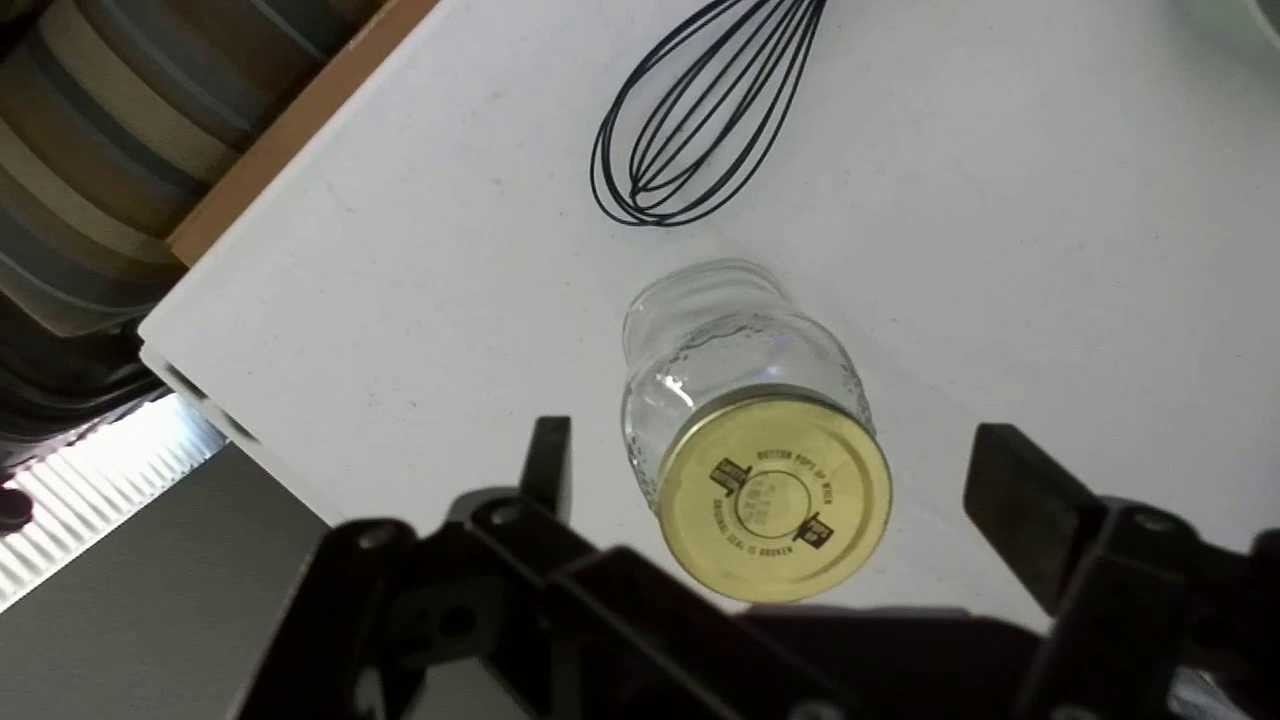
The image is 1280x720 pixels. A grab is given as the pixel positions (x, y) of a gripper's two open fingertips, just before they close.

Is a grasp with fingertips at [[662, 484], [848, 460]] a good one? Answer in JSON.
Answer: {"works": false, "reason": "too_narrow"}

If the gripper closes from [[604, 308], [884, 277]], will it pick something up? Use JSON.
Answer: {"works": false, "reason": "misses"}

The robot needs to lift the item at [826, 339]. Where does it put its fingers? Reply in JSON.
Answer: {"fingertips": [[617, 487], [895, 409]]}

